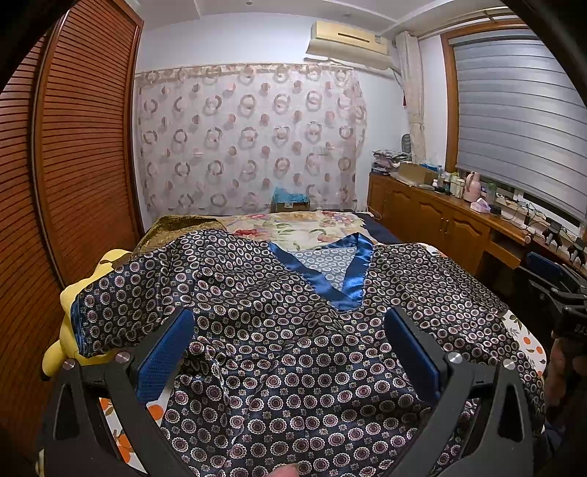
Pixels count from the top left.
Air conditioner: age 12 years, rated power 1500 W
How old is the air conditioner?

12 years

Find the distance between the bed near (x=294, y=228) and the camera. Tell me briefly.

I'd estimate 1.24 m.

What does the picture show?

A bedroom with a dark patterned cloth with blue trim spread over a bed, with gripper jaws in the foreground.

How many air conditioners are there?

Just one

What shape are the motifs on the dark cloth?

They are round.

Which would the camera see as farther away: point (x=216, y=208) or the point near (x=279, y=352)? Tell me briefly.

Point (x=216, y=208) is further away.

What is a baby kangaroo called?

A joey

